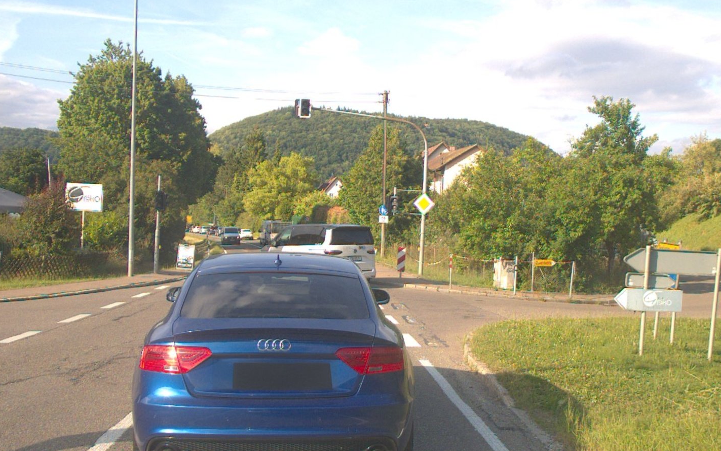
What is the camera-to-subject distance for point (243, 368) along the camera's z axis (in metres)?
4.69

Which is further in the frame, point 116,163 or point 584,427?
point 116,163

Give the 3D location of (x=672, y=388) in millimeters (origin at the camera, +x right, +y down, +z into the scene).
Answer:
(3341, 1667, 8786)

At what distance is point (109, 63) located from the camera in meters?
72.6

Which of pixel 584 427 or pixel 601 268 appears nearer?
pixel 584 427

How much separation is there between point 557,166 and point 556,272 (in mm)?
3673

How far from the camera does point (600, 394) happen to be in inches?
311

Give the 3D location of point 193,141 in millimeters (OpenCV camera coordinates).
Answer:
(-14508, -6932, 70940)

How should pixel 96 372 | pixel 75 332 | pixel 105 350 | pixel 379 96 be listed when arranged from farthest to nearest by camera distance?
pixel 379 96 → pixel 75 332 → pixel 105 350 → pixel 96 372

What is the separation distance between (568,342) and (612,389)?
3788 mm

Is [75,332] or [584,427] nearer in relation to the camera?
[584,427]

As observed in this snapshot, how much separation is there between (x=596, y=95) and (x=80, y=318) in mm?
19815

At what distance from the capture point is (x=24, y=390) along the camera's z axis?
8.19m

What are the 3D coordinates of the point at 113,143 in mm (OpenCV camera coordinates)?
(-20108, -6340, 66321)

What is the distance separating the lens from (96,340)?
12.4 m

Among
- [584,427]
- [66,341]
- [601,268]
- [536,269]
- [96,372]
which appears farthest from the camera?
[601,268]

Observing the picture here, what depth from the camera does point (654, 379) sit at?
9489 mm

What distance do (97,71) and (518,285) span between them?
52.6 m

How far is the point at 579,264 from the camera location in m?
27.8

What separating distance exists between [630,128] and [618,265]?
463 cm

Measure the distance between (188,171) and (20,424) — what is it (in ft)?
215

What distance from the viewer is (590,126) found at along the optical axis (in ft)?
96.0

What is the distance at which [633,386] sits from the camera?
844cm
